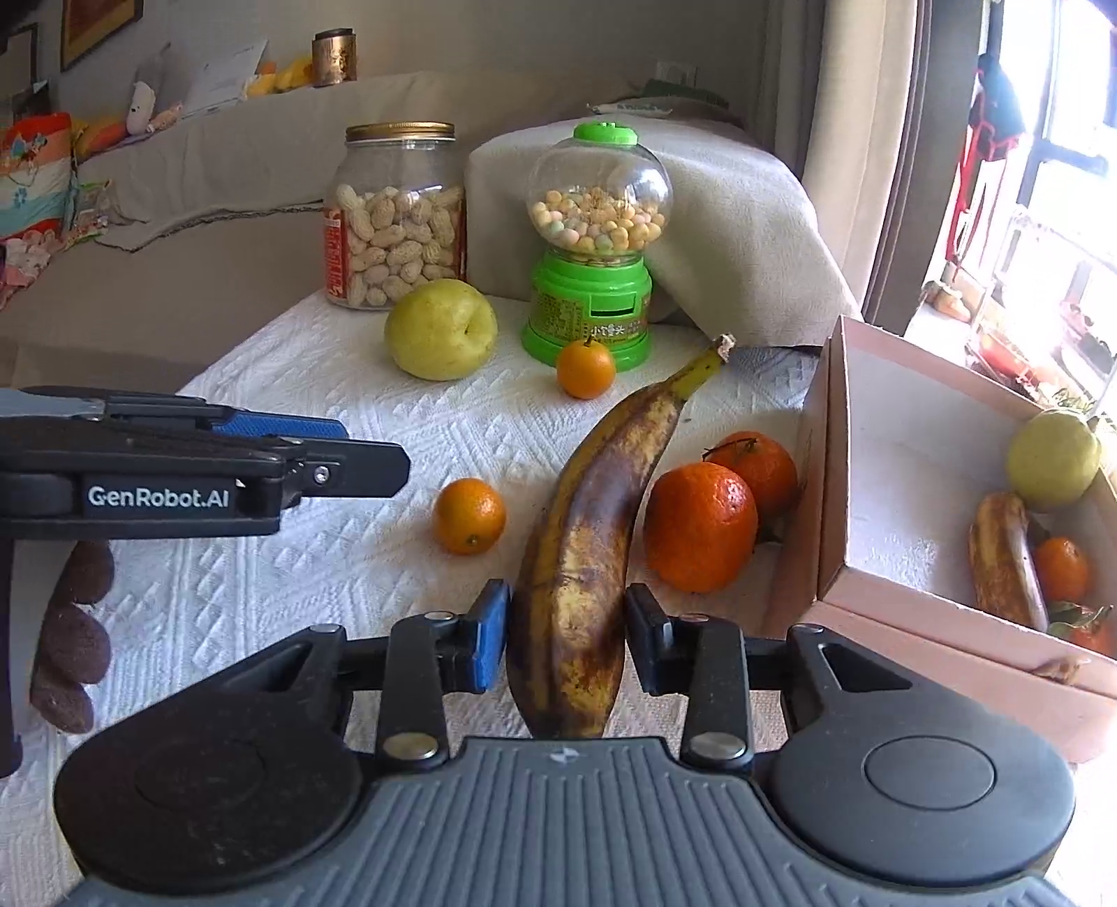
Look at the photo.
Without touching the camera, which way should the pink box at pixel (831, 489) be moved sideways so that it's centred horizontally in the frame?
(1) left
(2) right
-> (1) left
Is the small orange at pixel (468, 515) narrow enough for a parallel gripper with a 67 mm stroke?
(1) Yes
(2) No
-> (1) Yes
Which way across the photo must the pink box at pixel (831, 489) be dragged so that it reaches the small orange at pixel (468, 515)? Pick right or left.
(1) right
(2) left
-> (2) left
